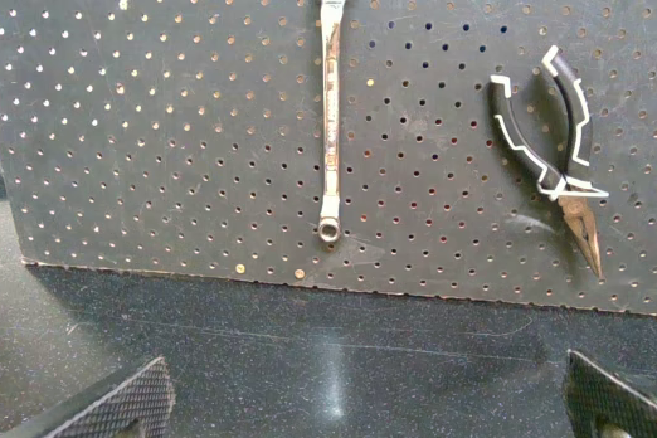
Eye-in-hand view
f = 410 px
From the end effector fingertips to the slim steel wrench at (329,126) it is twenty-four centimetres.
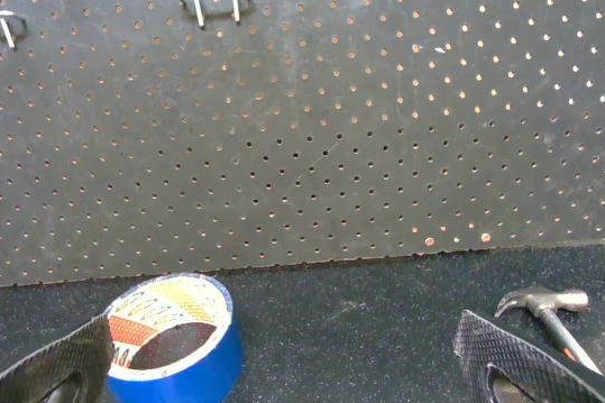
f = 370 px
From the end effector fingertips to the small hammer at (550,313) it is twenty-five centimetres.
